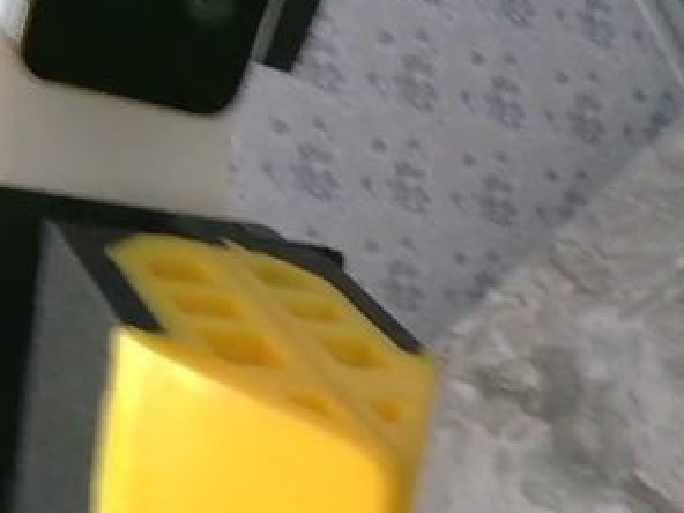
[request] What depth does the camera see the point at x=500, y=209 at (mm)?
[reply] 824 mm from the camera.
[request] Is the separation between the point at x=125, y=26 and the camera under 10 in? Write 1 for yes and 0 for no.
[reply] 1
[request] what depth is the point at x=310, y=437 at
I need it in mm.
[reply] About 101 mm.
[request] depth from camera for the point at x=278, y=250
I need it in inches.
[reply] Close to 6.1 in.
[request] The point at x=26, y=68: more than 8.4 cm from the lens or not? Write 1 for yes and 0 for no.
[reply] 1
